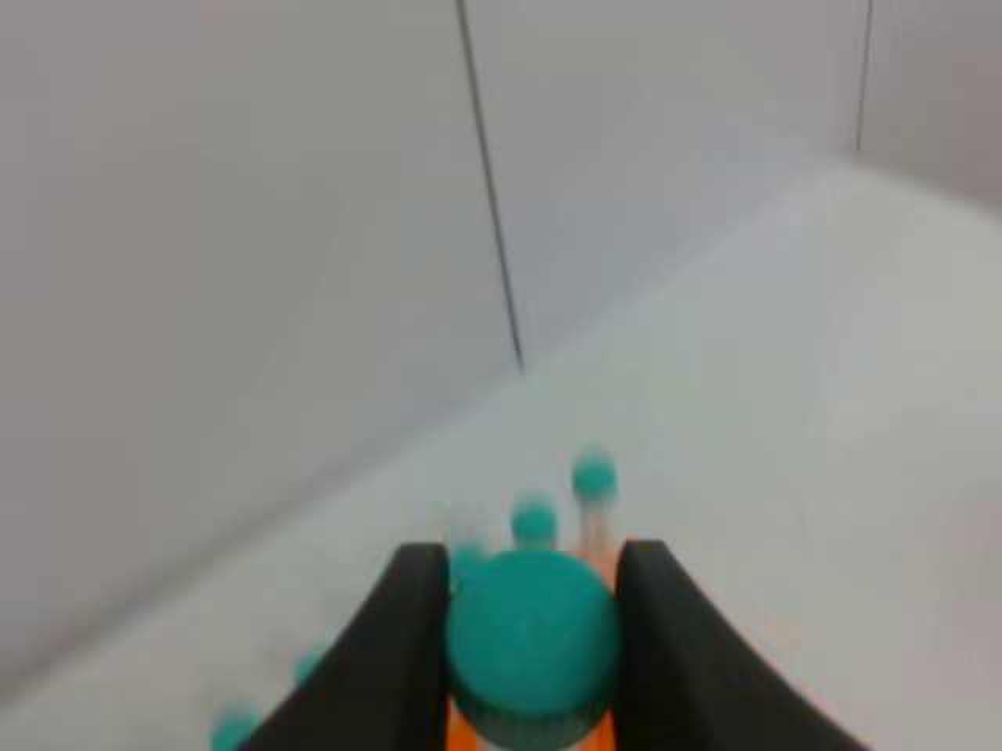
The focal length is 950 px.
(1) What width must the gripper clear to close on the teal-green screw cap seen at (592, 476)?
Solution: around 28 mm
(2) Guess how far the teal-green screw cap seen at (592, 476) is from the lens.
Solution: around 616 mm
